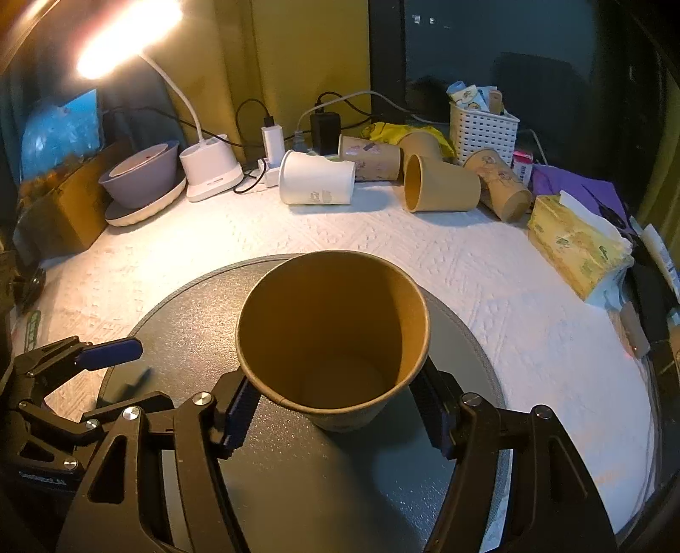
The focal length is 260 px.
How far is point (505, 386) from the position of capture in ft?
0.473

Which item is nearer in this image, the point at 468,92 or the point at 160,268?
the point at 160,268

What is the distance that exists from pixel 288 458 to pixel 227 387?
0.081m

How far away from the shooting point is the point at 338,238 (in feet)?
0.900

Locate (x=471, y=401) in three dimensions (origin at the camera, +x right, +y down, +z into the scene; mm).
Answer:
(44, 40, 71)

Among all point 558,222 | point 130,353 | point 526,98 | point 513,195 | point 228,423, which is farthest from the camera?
point 526,98

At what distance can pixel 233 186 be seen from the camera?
393 millimetres

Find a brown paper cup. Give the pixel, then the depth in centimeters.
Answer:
(332,336), 14.7 centimeters

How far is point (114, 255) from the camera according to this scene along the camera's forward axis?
28.9cm

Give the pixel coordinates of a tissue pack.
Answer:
(578, 247)

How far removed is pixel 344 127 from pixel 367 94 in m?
0.076

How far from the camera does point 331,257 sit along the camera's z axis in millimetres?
120

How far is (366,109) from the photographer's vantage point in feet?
1.276

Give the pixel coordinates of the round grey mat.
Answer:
(298, 489)

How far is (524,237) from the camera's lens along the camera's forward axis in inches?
9.95

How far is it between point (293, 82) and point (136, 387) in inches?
17.81

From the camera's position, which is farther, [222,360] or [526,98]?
[526,98]

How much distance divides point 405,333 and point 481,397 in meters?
0.046

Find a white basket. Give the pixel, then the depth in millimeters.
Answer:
[483, 128], 297 millimeters

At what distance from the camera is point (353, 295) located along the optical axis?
0.420 ft

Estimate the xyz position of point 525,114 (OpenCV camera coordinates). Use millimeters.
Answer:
(513, -444, 461)
